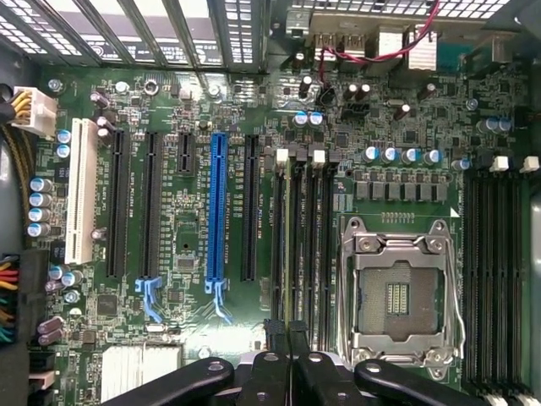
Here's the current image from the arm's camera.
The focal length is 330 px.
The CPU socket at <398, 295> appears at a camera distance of 21.1 cm.
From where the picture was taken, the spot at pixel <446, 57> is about 21.2 cm away.
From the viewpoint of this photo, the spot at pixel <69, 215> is 19.3 cm away.
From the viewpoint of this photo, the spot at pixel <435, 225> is 21.6 cm away.
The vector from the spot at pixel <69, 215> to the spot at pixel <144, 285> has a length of 6.0 cm.
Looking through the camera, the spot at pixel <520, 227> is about 21.6 cm away.
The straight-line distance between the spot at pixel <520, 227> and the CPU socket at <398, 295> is 9.3 cm.
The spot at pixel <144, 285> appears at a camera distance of 19.4 cm.
